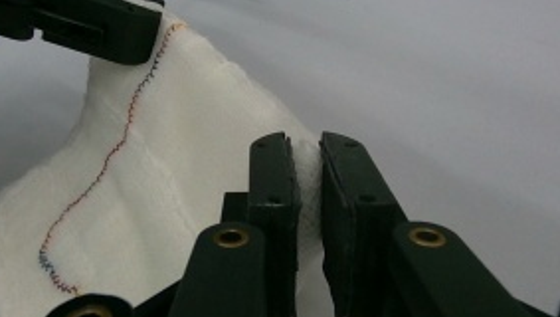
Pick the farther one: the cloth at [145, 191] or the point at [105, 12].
The cloth at [145, 191]
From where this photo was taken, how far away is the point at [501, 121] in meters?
About 0.181 m
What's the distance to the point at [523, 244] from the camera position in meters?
About 0.152 m
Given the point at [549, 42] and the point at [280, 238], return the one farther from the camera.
The point at [549, 42]
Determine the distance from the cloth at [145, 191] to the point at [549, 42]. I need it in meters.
About 0.194 m
